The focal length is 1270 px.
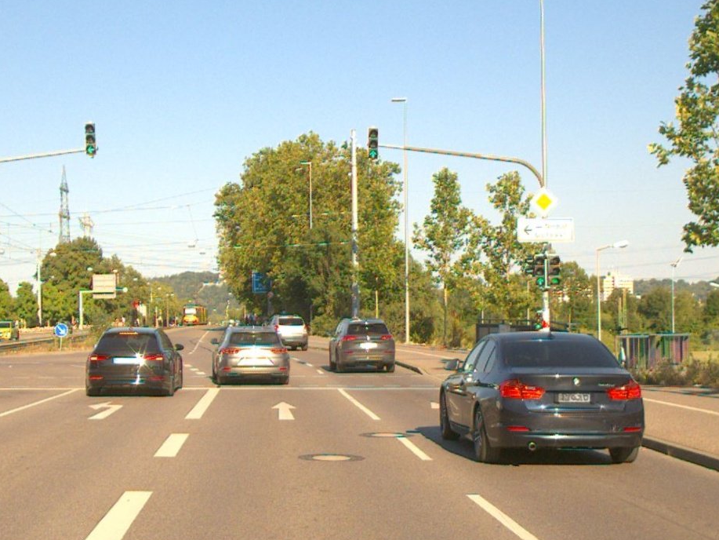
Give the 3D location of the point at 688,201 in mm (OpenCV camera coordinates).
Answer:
(7463, -1479, 29055)

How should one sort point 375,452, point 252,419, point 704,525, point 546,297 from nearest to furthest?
point 704,525 < point 375,452 < point 252,419 < point 546,297

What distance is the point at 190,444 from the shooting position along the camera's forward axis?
16.1 m

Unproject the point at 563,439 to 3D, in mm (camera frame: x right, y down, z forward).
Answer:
(2069, 1640, 12902)

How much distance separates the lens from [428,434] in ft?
58.3

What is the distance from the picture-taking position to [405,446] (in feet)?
52.1

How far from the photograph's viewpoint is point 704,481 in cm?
1264

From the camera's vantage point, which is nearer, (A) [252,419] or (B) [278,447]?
(B) [278,447]

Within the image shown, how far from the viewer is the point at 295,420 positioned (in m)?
20.5

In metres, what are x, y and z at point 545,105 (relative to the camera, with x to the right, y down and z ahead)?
(6.07, -5.13, 41.84)

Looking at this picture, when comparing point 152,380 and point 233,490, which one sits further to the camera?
point 152,380

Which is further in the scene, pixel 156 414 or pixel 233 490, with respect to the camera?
pixel 156 414

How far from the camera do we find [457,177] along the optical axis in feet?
207

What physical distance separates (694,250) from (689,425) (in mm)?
12601

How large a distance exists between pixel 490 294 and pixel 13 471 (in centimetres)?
4033

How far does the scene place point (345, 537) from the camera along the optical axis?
9.15 meters

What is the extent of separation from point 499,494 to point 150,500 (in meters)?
3.19

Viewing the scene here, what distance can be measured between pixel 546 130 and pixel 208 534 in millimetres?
33930

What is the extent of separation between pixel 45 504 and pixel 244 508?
1762mm

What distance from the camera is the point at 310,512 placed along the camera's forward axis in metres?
10.3

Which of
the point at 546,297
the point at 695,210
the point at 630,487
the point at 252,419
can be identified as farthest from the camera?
the point at 546,297

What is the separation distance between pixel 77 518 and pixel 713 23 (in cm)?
2270

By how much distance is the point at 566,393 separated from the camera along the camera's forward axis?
13.0m
